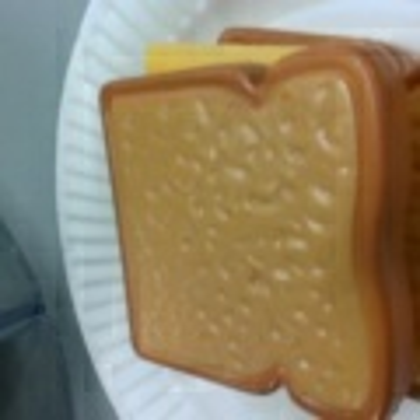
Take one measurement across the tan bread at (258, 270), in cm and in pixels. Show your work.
Actual span ≈ 7.4 cm
Edge pixels: (253, 77), (262, 388)
Span in pixels = √((262 − 253)² + (388 − 77)²) = 311 px
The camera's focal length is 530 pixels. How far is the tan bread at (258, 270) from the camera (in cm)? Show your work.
Depth = focal length × actual span / span in pixels = 530 × 7.4 / 311 = 12.6 cm
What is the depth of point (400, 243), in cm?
11.3
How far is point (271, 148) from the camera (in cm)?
11.6
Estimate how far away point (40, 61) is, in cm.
22.9
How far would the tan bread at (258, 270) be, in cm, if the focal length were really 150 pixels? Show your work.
Depth = focal length × actual span / span in pixels = 150 × 7.4 / 311 = 3.6 cm
